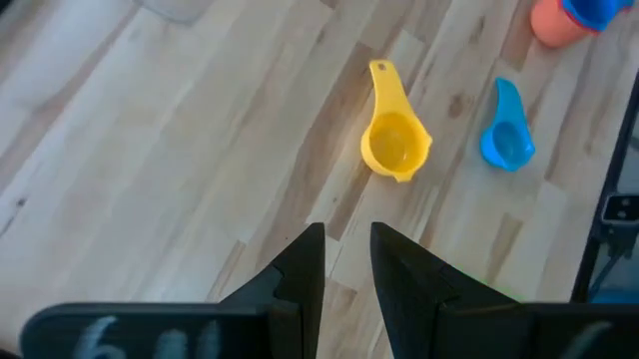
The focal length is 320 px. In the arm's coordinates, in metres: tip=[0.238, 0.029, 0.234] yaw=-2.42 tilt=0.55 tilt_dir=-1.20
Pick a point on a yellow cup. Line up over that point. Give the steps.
Yellow cup: at (395, 139)
Going straight down, the gripper lands at: (283, 238)
Gap right in the image ≈ 0.131 m
Gap up in the image ≈ 0.116 m
Image right, in the arm's axes = (cos(yaw), sin(yaw)) = (cos(-2.42), sin(-2.42)) = (-0.751, -0.661)
Image up, in the arm's axes = (-sin(yaw), cos(yaw)) = (0.661, -0.751)
Move = gap right × image right + gap up × image up = 0.131 × (-0.751, -0.661) + 0.116 × (0.661, -0.751) = (-0.022, -0.174) m
Goal = tip + move = (0.238, 0.029) + (-0.022, -0.174) = (0.216, -0.145) m
Distance to move = √((-0.022)² + (-0.174)²) = 0.175 m
Lined up before the move (within 0.02 m)? 0.175 ≥ 0.02, so no
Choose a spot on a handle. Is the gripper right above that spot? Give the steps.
Handle: at (391, 100)
Going straight down, the gripper lands at: (283, 238)
Gap right in the image ≈ 0.112 m
Gap up in the image ≈ 0.149 m
Image right, in the arm's axes = (cos(yaw), sin(yaw)) = (cos(-2.42), sin(-2.42)) = (-0.751, -0.661)
Image up, in the arm's axes = (-sin(yaw), cos(yaw)) = (0.661, -0.751)
Move = gap right × image right + gap up × image up = 0.112 × (-0.751, -0.661) + 0.149 × (0.661, -0.751) = (0.014, -0.186) m
Goal = tip + move = (0.238, 0.029) + (0.014, -0.186) = (0.252, -0.157) m
Distance to move = √(0.014² + (-0.186)²) = 0.187 m
Lined up (within 0.02 m)? 0.187 ≥ 0.02, so no
